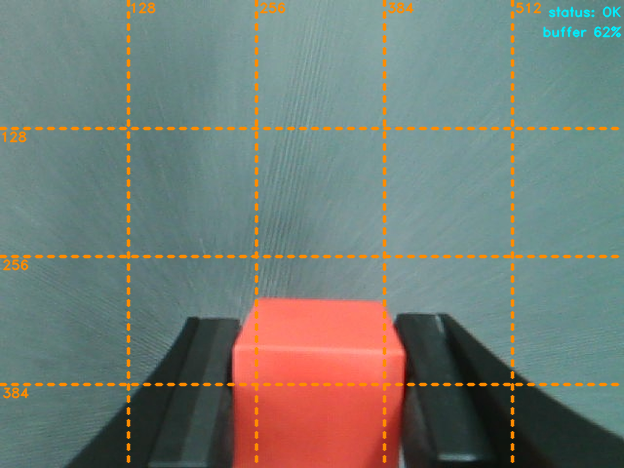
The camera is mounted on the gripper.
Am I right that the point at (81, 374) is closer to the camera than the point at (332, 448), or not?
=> nope
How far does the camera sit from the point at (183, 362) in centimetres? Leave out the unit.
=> 9.2
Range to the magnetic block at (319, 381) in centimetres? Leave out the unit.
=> 9.3
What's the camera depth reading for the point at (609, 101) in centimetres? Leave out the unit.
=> 26.7
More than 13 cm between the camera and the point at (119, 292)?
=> yep
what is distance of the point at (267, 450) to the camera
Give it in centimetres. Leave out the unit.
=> 9.6
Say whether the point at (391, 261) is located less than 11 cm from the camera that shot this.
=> nope
